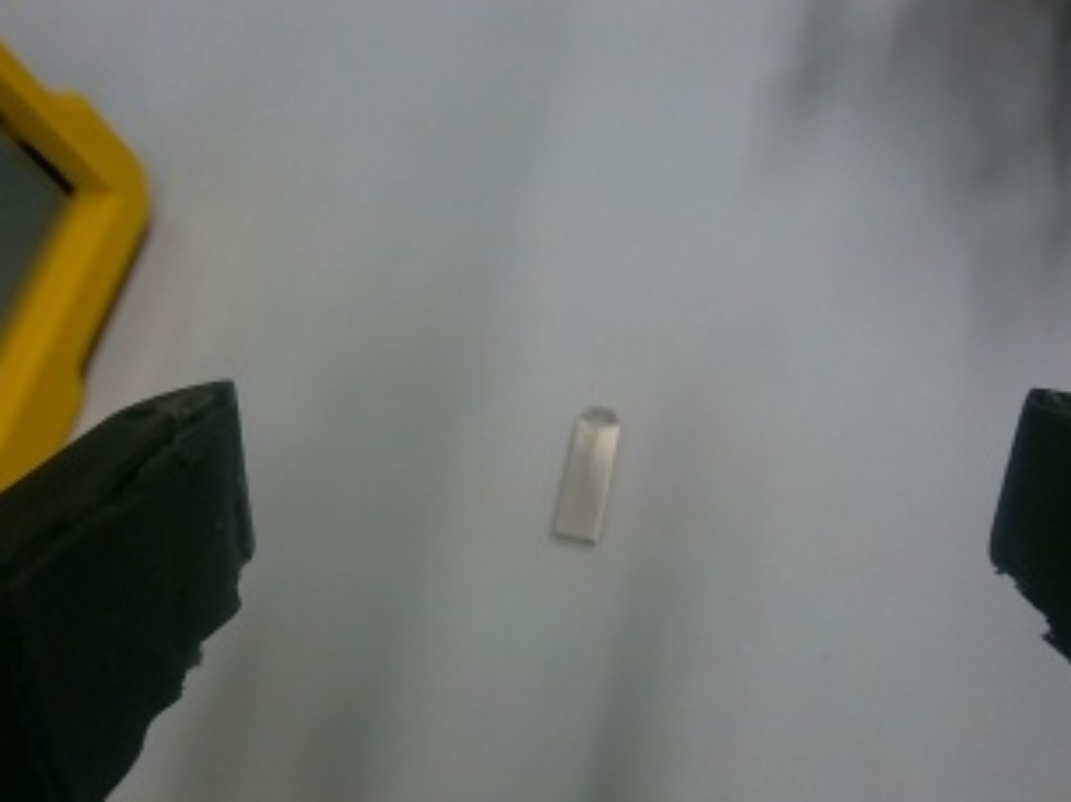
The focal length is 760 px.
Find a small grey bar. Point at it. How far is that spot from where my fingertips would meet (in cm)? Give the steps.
Where the fingertips would meet: at (614, 436), depth ≈ 11.4 cm
Small grey bar: at (596, 429), depth ≈ 22.1 cm
Ahead = object depth - fingertip depth = 22.1 - 11.4 = 10.7 cm
Right of the fingertips ≈ 0.4 cm
Down from the fingertips ≈ 0.5 cm
Distance = sqrt(ahead^2 + right^2 + down^2) = sqrt(10.7^2 + 0.4^2 + 0.5^2) = 10.7 cm
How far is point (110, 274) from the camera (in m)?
0.239
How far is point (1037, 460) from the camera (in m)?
0.082
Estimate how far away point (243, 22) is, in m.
0.300
